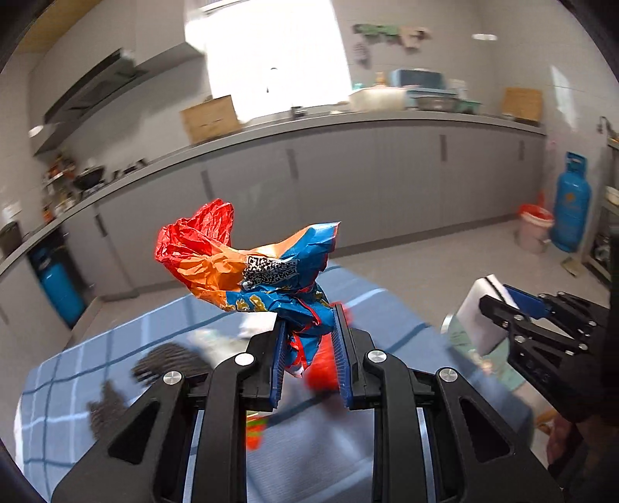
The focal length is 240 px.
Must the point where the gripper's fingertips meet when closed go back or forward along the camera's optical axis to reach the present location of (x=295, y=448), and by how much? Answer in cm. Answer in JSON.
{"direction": "forward", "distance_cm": 5.6}

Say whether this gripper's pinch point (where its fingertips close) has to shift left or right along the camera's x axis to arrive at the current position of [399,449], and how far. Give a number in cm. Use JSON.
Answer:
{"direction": "right", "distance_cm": 2.1}

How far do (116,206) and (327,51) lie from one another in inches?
66.52

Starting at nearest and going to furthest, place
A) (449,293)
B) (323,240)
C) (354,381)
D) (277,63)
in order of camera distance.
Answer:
(354,381)
(323,240)
(449,293)
(277,63)

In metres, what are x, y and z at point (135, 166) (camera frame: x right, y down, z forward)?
(-1.119, -0.576, 1.193)

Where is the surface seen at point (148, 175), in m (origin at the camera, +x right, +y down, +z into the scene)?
(-0.822, -0.409, 0.997)

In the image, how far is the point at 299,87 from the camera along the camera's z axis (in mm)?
1349

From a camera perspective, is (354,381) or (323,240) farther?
(323,240)

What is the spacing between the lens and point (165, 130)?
135.3 cm

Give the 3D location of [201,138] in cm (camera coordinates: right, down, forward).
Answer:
(-68.0, -74.3, 130.4)

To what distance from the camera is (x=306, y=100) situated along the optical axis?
4.581ft

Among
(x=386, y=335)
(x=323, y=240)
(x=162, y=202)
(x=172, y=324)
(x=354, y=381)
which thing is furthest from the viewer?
(x=162, y=202)

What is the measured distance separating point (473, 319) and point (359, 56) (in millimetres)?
1791

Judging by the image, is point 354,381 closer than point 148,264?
Yes

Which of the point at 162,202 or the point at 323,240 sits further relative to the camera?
the point at 162,202

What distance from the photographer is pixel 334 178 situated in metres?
1.122

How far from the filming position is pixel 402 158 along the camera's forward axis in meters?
1.091

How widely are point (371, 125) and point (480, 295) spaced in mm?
1070

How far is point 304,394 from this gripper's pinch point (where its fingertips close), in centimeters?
17.2

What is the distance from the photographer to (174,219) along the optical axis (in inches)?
44.77

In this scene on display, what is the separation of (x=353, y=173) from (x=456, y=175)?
0.652 meters

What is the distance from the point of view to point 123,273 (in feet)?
4.140

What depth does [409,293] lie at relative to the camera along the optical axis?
1033mm

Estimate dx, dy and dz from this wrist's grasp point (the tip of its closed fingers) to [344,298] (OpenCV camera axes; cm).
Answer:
(6.1, 3.6, 24.3)

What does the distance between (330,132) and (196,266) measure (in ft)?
3.540

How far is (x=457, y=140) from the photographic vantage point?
1040 millimetres

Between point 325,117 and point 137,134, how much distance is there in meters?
1.458
